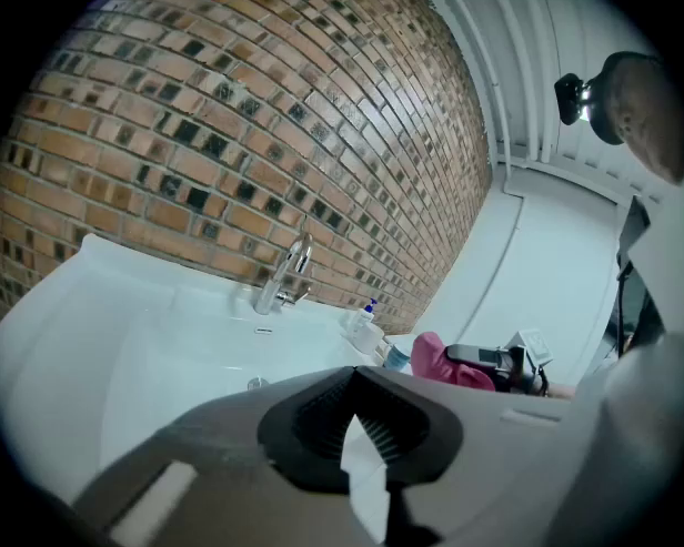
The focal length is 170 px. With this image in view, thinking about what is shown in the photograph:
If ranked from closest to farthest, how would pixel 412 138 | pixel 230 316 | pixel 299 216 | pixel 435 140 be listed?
pixel 230 316, pixel 299 216, pixel 412 138, pixel 435 140

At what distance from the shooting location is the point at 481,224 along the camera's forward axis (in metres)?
1.253

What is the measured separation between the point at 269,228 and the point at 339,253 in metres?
0.259

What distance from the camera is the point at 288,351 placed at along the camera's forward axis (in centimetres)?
43.5

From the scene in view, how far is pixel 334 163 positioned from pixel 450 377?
0.566 metres

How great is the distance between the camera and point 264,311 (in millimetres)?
443

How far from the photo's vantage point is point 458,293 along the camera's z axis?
1244 millimetres

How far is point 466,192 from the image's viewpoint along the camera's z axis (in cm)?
98.6

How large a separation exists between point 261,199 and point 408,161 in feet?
1.891

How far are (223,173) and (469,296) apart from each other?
5.383 feet

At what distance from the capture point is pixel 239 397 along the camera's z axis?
57 mm

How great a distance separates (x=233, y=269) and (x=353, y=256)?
41.7 cm

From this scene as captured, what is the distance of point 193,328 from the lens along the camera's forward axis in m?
0.286

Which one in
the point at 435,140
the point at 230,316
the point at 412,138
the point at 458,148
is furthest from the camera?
the point at 458,148

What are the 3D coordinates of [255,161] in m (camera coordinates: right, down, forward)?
(-0.208, -0.271, 0.339)

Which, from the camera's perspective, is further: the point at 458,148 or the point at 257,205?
the point at 458,148

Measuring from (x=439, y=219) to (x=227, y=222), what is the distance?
1033 mm

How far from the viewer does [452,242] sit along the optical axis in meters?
1.151

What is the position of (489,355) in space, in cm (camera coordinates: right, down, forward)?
(21.3, 11.8, 17.8)

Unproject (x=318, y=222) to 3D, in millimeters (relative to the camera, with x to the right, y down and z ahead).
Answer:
(-74, -158, 505)

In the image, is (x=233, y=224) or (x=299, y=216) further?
(x=299, y=216)

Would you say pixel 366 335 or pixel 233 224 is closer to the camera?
pixel 233 224

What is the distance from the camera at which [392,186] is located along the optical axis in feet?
1.971
